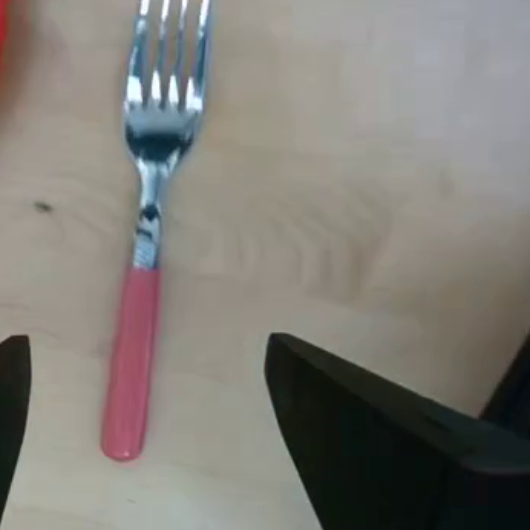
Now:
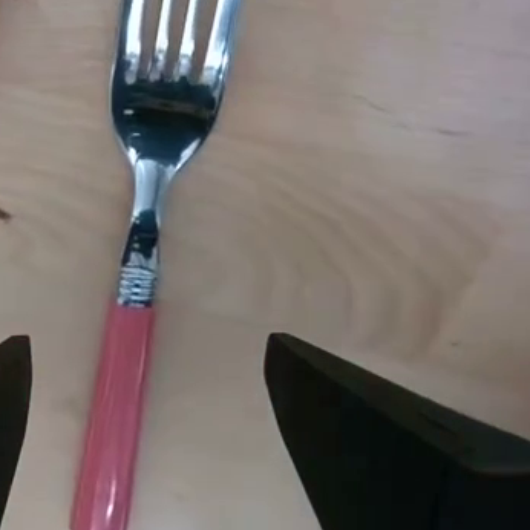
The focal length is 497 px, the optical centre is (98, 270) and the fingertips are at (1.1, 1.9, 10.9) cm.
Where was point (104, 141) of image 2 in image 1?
[119, 152]
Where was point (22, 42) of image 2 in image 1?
[59, 84]
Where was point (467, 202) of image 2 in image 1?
[375, 185]
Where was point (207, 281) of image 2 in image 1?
[197, 248]
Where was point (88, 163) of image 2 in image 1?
[108, 168]
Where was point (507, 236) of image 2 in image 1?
[406, 207]
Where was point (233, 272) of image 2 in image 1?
[215, 241]
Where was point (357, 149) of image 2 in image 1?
[297, 149]
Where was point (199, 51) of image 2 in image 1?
[183, 84]
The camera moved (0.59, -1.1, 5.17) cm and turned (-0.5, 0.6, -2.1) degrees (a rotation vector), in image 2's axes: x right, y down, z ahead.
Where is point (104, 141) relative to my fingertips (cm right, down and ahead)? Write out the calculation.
Match in image 1: (119, 152)
Lens distortion: small
With the camera's turn undone = (119, 152) rotated by (0.5, -0.6, 2.1) degrees = (118, 148)
Shift in x = 118 - 104 = 14 px
Pixels from centre = 118 - 98 = 20 px
Depth = (focal length * move right - pixels from centre * move ahead) / shift = (497 * 0.59 - 20 * 5.17) / 14 = (293.23 - 103.4) / 14 = 189.83 / 14 = 13.6 cm
Right of the camera = (x - centre x) * depth / focal length = (104 - 98) * 13.6 / 497 = 0.2 cm
Down from the camera = (y - centre y) * depth / focal length = (141 - 270) * 13.6 / 497 = -3.5 cm
From the fingertips = (right, down, depth) - fingertips = (0.2, -3.5, 13.6) - (1.1, 1.9, 10.9) = (-0.9, -5.4, 2.7) cm
Between the fingers? no
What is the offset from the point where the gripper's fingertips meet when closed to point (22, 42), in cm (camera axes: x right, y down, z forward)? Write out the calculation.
Match in image 1: (59, 84)
Lens distortion: small
With the camera's turn undone = (59, 84) rotated by (0.5, -0.6, 2.1) degrees = (61, 77)
Shift in x = 61 - 22 = 39 px
Pixels from centre = 61 - 98 = -37 px
Depth = (focal length * move right - pixels from centre * move ahead) / shift = (497 * 0.59 - (-37) * 5.17) / 39 = (293.23 - (-191.29)) / 39 = 484.52 / 39 = 12.4 cm
Right of the camera = (x - centre x) * depth / focal length = (22 - 98) * 12.4 / 497 = -1.9 cm
Down from the camera = (y - centre y) * depth / focal length = (42 - 270) * 12.4 / 497 = -5.7 cm
From the fingertips = (right, down, depth) - fingertips = (-1.9, -5.7, 12.4) - (1.1, 1.9, 10.9) = (-3.0, -7.6, 1.5) cm
Between the fingers? no
